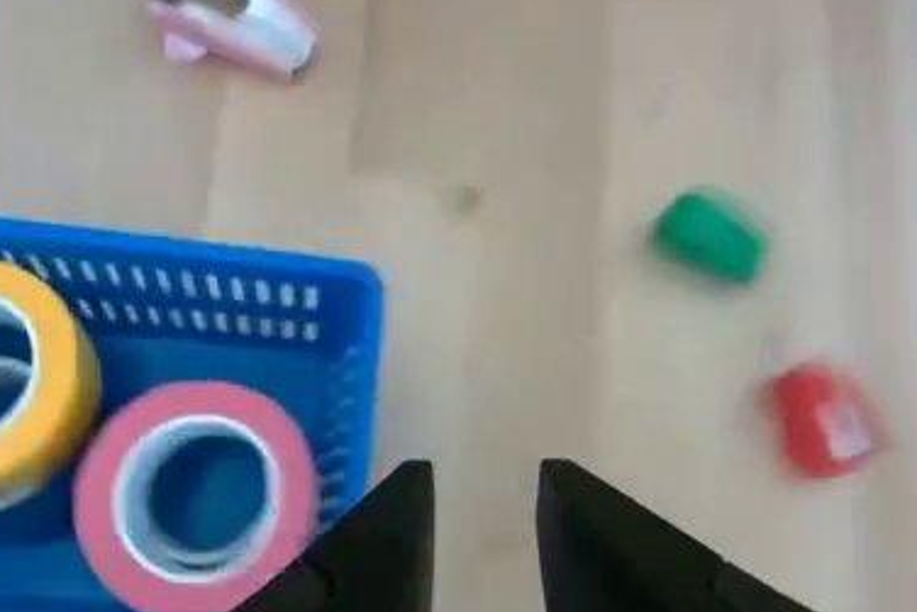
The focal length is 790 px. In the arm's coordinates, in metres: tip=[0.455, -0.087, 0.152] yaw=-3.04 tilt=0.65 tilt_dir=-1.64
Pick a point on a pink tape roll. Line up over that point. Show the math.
Pink tape roll: pixel (176, 583)
Where the gripper would land: (383, 553)
Error right in the image ≈ -0.056 m
Error up in the image ≈ -0.010 m
Image right, in the arm's axes = (cos(yaw), sin(yaw)) = (cos(-3.04), sin(-3.04)) = (-0.995, -0.101)
Image up, in the arm's axes = (-sin(yaw), cos(yaw)) = (0.101, -0.995)
Move = error right × image right + error up × image up = -0.056 × (-0.995, -0.101) + (-0.010) × (0.101, -0.995) = (0.055, 0.016) m
New position = tip + move = (0.455, -0.087) + (0.055, 0.016) = (0.510, -0.071) m
Distance to move = √(0.055² + 0.016²) = 0.057 m
Lined up already (within 0.02 m)? 0.057 ≥ 0.02, so no
